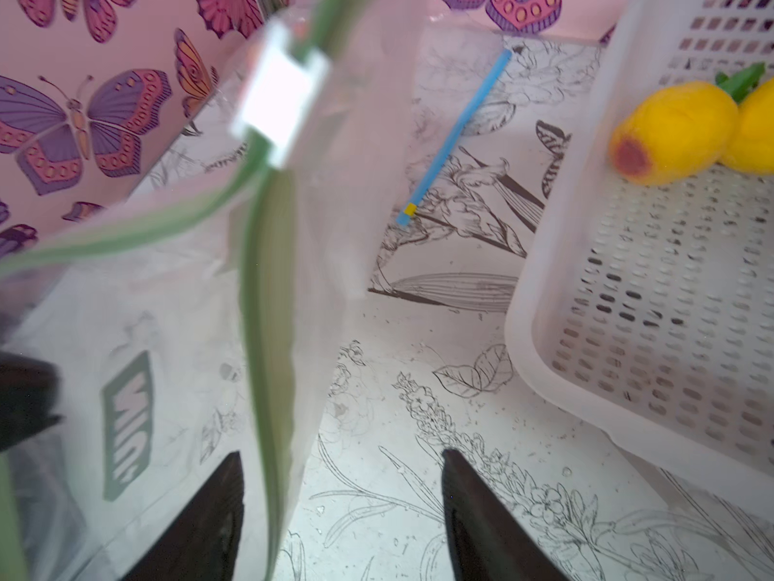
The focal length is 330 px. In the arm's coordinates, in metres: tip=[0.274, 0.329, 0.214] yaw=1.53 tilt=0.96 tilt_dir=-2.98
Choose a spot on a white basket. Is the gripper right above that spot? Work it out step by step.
White basket: pixel (663, 303)
Spot straight below the gripper: (410, 467)
Error right in the image: about 0.212 m
Error up in the image: about 0.113 m
Image right, in the arm's axes = (cos(yaw), sin(yaw)) = (cos(1.53), sin(1.53)) = (0.041, 0.999)
Image up, in the arm's axes = (-sin(yaw), cos(yaw)) = (-0.999, 0.041)
Move = error right * image right + error up * image up = 0.212 * (0.041, 0.999) + 0.113 * (-0.999, 0.041) = (-0.104, 0.216) m
Goal = tip + move = (0.274, 0.329) + (-0.104, 0.216) = (0.170, 0.545) m
Distance to move = sqrt((-0.104)^2 + 0.216^2) = 0.240 m
Lined up (within 0.02 m)? 0.240 >= 0.02, so no
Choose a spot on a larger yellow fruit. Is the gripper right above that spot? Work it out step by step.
Larger yellow fruit: pixel (670, 140)
Spot straight below the gripper: (410, 467)
Error right in the image: about 0.221 m
Error up in the image: about 0.211 m
Image right, in the arm's axes = (cos(yaw), sin(yaw)) = (cos(1.53), sin(1.53)) = (0.041, 0.999)
Image up, in the arm's axes = (-sin(yaw), cos(yaw)) = (-0.999, 0.041)
Move = error right * image right + error up * image up = 0.221 * (0.041, 0.999) + 0.211 * (-0.999, 0.041) = (-0.202, 0.229) m
Goal = tip + move = (0.274, 0.329) + (-0.202, 0.229) = (0.072, 0.558) m
Distance to move = sqrt((-0.202)^2 + 0.229^2) = 0.305 m
Lined up (within 0.02 m)? 0.305 >= 0.02, so no
